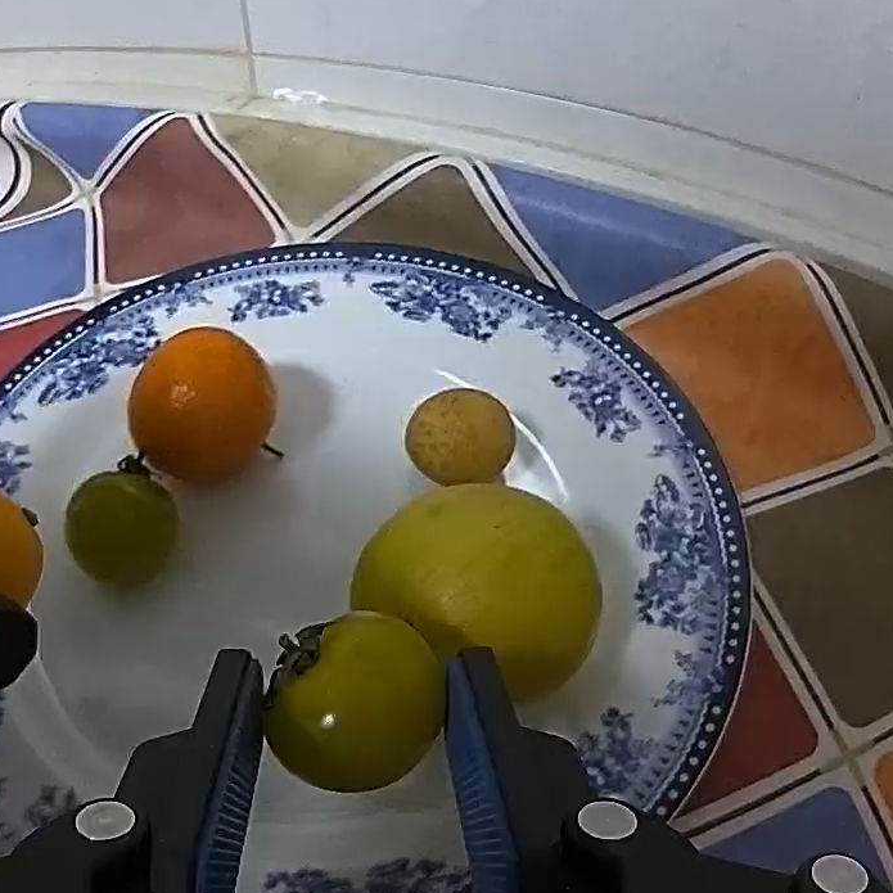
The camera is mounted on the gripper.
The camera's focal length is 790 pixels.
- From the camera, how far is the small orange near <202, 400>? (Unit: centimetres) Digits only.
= 19.3
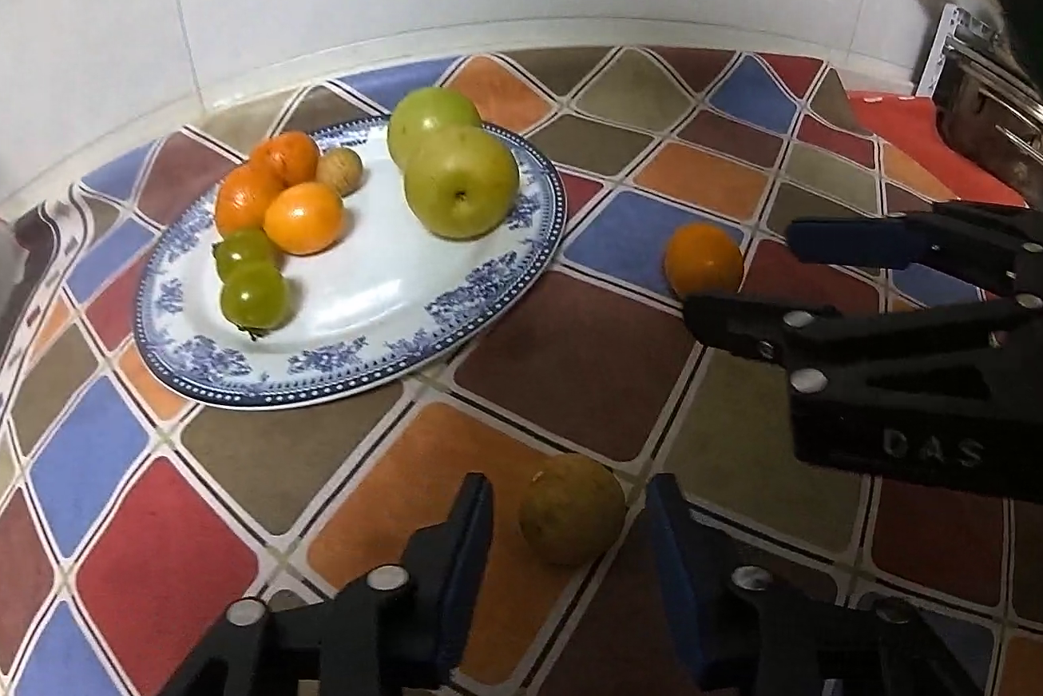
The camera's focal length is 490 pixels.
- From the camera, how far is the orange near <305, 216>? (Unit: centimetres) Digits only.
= 18.3
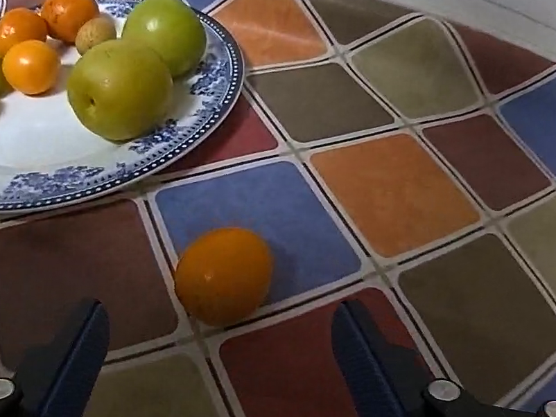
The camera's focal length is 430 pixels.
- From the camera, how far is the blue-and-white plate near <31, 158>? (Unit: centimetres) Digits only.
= 19.7
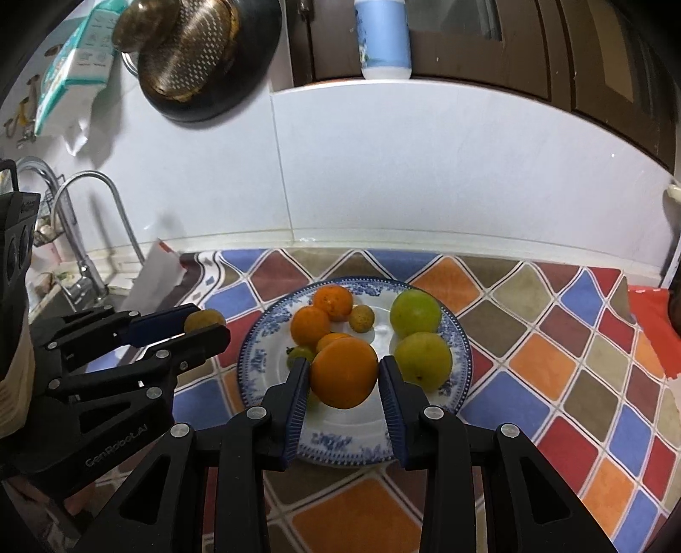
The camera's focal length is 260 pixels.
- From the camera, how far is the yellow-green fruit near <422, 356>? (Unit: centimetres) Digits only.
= 18.6
